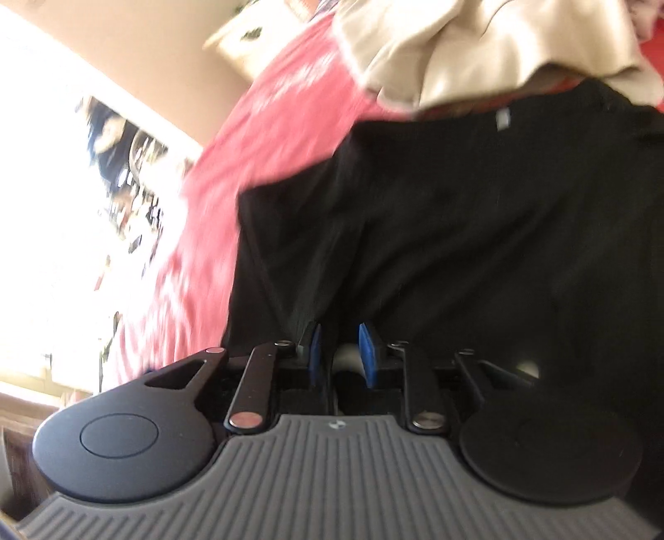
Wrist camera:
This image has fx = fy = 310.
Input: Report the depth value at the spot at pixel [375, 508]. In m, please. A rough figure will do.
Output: 0.04
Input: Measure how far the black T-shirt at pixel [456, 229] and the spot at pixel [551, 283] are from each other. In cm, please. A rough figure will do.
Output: 6
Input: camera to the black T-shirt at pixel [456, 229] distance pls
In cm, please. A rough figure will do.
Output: 16
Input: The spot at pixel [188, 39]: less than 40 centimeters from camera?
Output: no
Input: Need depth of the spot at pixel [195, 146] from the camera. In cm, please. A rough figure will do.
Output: 124
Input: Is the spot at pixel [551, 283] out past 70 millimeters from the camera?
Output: yes
